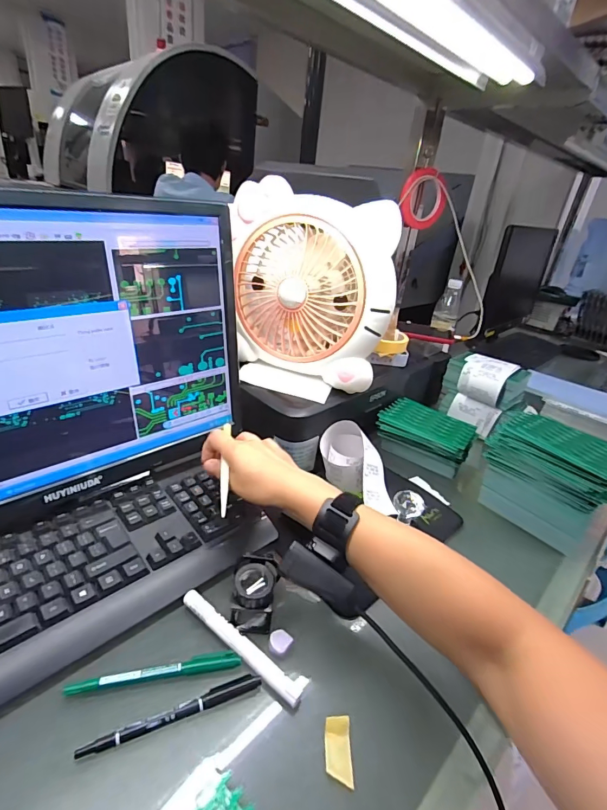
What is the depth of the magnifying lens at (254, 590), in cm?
39.7
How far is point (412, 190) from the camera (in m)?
0.842
